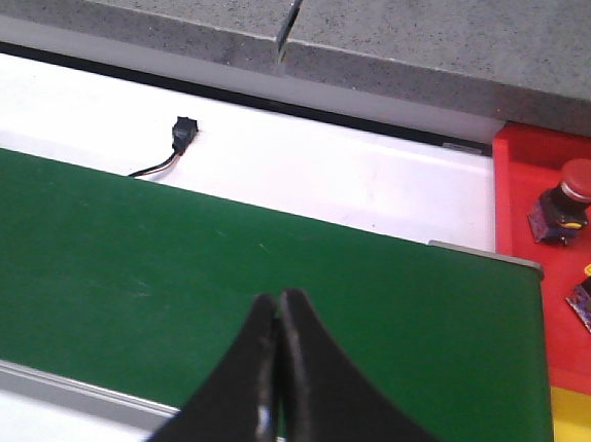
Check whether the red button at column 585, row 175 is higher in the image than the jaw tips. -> yes
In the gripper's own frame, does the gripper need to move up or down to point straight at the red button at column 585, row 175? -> down
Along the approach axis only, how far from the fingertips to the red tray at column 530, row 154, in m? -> 0.375 m
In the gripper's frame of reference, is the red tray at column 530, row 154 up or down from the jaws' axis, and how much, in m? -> down: 0.065 m
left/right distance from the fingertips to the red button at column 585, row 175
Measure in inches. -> right: 9.2 in
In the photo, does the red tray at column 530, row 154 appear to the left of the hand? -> no
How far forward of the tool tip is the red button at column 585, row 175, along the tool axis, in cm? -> 27.6 cm
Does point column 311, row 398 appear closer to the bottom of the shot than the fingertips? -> yes
